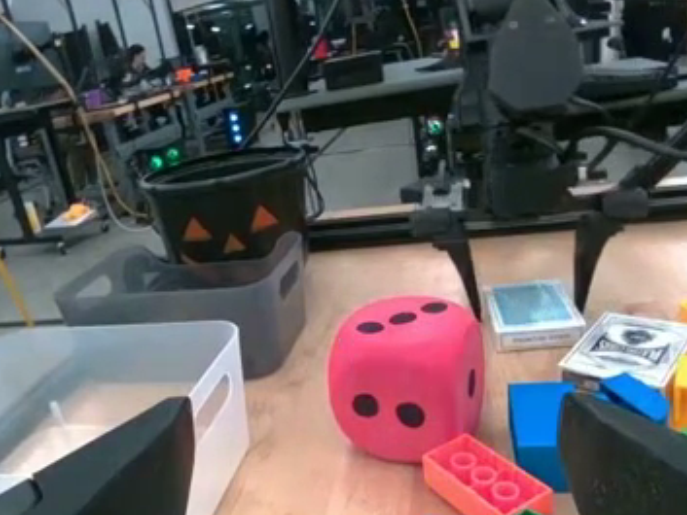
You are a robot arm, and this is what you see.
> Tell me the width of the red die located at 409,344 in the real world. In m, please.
0.094 meters.
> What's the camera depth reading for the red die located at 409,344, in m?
0.354 meters.
